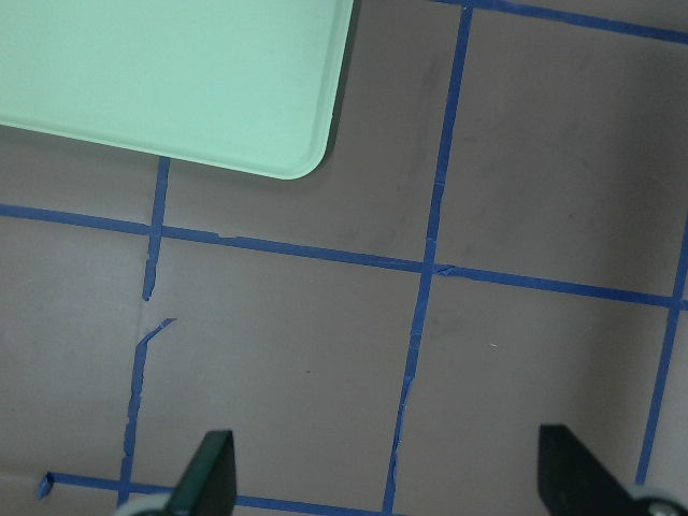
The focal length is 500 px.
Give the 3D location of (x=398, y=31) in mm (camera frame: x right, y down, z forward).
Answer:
(46, -200, 435)

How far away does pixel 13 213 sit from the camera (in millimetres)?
434

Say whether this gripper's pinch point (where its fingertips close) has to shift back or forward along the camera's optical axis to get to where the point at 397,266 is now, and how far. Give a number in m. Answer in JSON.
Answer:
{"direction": "forward", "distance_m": 0.290}

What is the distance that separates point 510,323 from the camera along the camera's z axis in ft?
1.503

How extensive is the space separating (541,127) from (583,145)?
0.138ft

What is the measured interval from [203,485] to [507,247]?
15.26 inches

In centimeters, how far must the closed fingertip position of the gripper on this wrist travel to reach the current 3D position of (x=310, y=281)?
29.4

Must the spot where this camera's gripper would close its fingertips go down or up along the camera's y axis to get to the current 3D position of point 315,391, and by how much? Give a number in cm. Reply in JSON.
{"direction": "down", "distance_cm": 6.3}

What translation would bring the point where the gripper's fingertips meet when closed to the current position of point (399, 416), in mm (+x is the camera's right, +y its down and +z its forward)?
(38, 87, 300)

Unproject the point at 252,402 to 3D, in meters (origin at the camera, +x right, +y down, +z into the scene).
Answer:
(-0.085, 0.130, 0.454)

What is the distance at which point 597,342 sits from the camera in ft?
1.519

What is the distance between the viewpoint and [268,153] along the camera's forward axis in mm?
436

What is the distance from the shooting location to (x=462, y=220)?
45.0 centimetres

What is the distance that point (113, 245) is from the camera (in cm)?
43.9

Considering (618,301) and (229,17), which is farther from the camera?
(618,301)

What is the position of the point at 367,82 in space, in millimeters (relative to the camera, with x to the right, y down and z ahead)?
(19, -156, 438)

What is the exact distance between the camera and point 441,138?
444mm

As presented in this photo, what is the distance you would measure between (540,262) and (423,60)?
8.25 inches

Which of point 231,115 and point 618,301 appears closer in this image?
point 231,115

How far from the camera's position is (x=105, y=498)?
0.454 metres

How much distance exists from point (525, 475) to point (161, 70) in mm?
493

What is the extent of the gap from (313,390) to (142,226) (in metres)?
0.212

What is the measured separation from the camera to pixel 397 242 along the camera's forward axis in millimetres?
449

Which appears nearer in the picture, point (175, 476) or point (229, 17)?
point (229, 17)

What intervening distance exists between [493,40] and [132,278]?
0.382 metres
